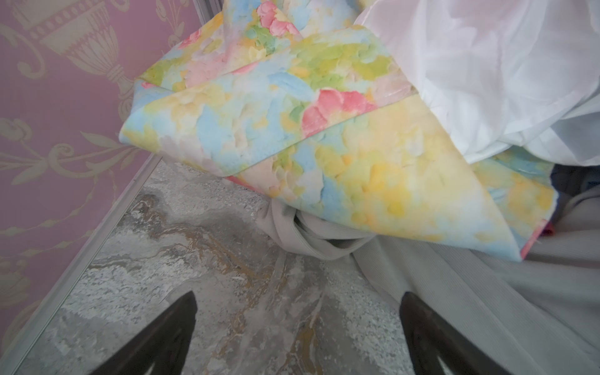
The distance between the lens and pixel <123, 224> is 193 millimetres.
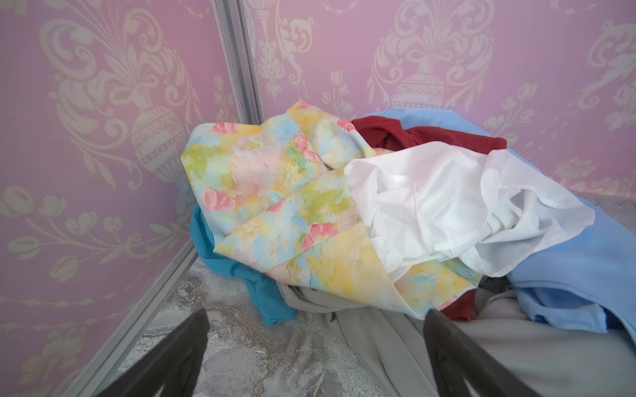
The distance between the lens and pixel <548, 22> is 289 millimetres.
